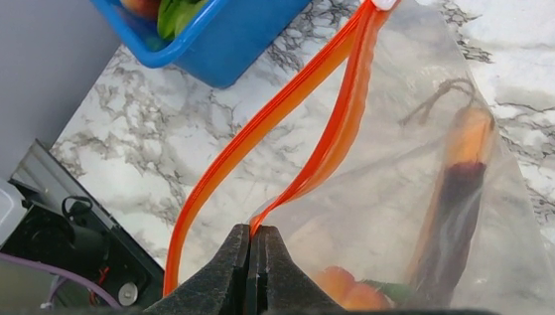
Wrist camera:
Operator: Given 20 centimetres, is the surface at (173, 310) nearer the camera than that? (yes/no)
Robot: Yes
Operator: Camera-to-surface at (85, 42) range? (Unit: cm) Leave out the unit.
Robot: 72.6
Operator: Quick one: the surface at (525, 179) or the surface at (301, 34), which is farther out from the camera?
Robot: surface at (301, 34)
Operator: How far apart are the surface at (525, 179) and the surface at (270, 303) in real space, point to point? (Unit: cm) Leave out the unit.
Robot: 36.2
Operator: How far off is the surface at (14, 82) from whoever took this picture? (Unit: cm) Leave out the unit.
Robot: 67.8
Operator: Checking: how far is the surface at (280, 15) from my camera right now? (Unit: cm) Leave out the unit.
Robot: 54.5
